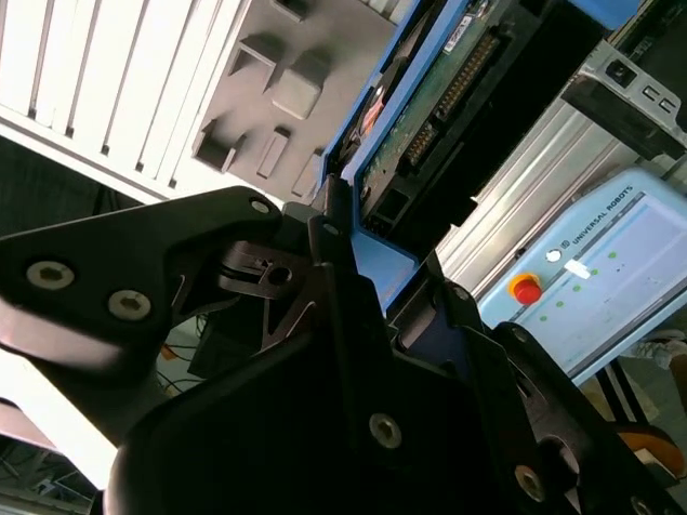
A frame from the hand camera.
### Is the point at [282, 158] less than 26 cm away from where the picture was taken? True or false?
false

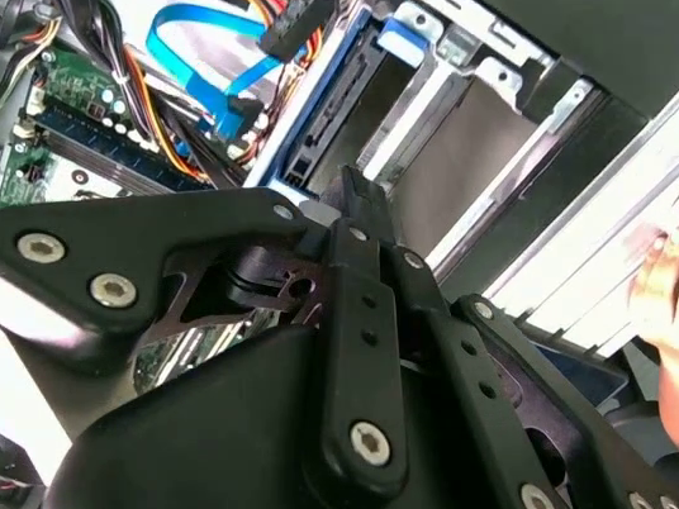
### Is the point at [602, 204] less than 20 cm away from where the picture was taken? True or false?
false

